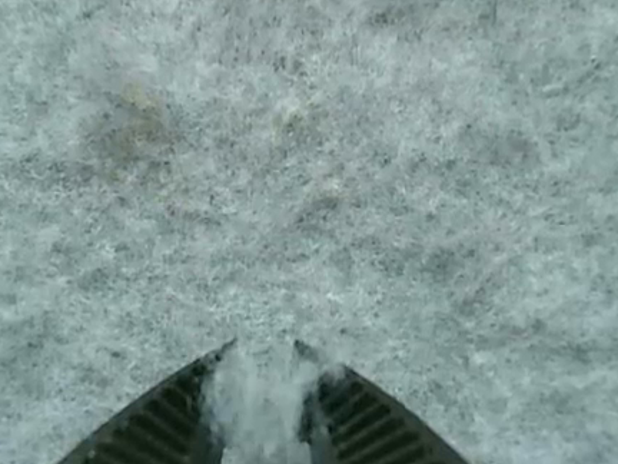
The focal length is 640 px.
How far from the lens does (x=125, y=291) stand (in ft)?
0.45

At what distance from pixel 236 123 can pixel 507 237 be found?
0.203ft

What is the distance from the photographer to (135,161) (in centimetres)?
14.0

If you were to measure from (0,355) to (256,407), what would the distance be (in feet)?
0.18

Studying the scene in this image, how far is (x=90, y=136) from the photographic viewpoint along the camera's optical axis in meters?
0.14

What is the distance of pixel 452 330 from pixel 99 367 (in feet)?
0.24

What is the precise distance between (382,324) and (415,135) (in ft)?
0.13

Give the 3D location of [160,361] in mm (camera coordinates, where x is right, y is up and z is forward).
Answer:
(-31, -27, 134)

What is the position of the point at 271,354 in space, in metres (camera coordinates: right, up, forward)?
(-0.008, -0.026, 0.134)

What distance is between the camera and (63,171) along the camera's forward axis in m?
0.14

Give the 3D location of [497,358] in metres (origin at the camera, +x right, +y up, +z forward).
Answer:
(0.038, -0.026, 0.133)

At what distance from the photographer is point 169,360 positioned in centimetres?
13.4

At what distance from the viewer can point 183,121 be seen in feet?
0.46

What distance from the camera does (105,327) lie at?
13.5 cm

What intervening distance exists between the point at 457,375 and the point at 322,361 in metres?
0.03

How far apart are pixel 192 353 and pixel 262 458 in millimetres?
26

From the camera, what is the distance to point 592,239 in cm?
13.7

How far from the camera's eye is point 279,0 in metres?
0.14
